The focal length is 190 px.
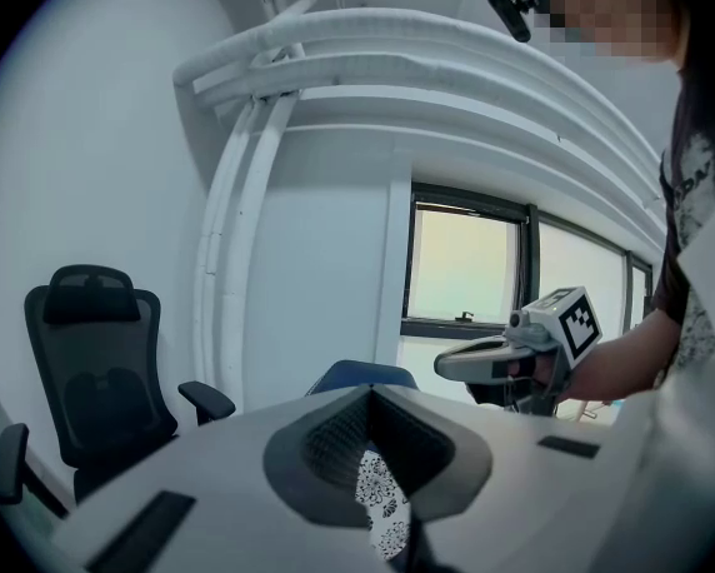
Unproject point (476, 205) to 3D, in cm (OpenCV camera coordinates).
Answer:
(74.7, -51.5, 101.3)

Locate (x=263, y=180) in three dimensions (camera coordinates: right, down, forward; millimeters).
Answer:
(-386, -430, 672)

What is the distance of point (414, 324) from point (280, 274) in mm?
770

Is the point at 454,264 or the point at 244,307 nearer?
the point at 244,307

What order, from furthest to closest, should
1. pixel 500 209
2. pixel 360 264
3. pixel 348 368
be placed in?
1. pixel 500 209
2. pixel 360 264
3. pixel 348 368

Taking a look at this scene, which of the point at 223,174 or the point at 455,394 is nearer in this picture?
the point at 223,174

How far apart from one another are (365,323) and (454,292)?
2.162ft

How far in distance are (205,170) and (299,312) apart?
39.24 inches

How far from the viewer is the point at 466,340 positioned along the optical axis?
1010 millimetres

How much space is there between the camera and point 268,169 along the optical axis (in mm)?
685

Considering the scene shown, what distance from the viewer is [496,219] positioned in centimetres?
102.3

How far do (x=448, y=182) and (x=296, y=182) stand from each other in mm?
882

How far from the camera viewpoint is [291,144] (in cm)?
88.1

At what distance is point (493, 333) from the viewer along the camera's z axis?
3.239ft

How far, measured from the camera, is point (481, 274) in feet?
3.573

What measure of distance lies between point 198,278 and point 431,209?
4.144 ft

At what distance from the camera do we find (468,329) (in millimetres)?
1007

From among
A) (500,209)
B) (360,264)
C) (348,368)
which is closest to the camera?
(348,368)

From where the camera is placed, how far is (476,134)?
77.8 centimetres

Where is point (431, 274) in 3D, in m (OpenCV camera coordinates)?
(0.466, -0.076, 1.129)

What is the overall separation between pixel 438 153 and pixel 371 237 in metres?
0.575

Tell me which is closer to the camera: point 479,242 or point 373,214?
point 373,214

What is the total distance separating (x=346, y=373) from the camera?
63.7cm
